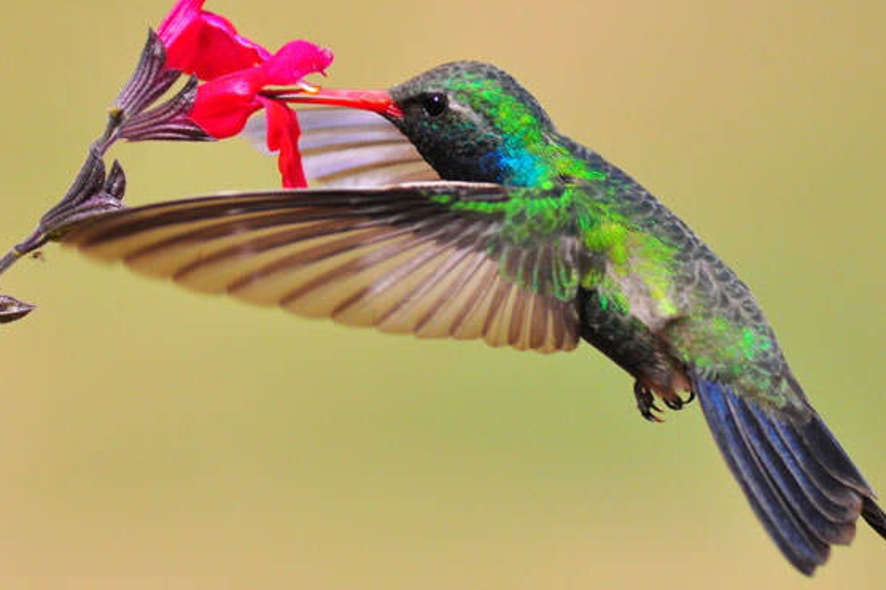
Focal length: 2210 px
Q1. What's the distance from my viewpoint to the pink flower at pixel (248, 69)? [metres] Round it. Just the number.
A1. 0.23

